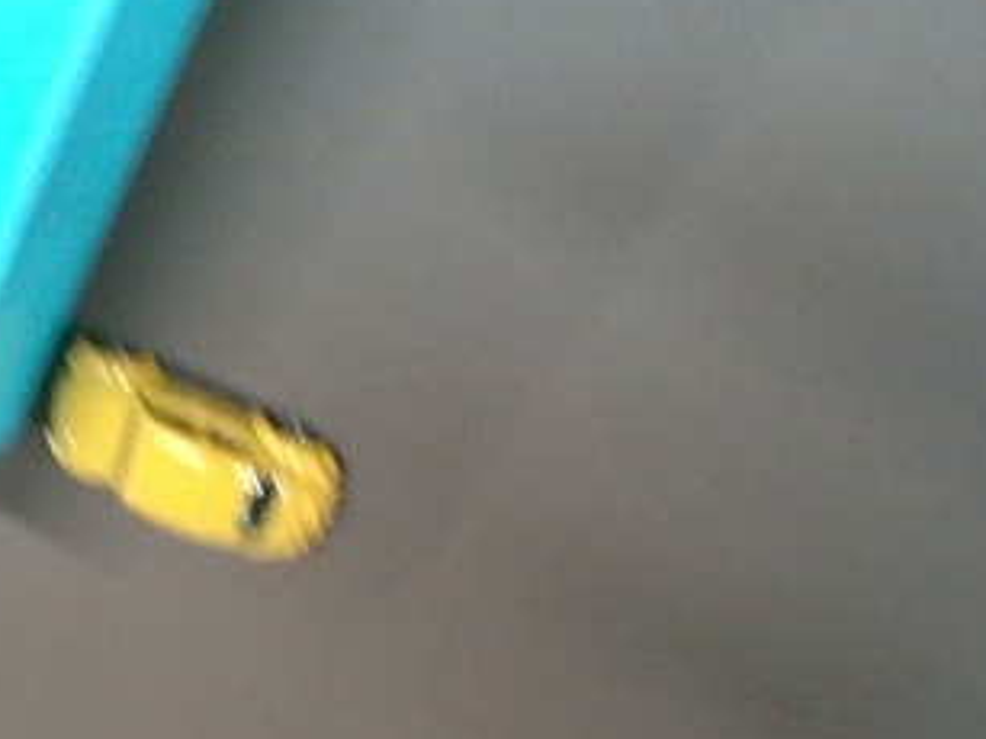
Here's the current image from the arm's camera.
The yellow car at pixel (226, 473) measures 51 millimeters across.
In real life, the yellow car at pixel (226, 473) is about 112 millimeters long.
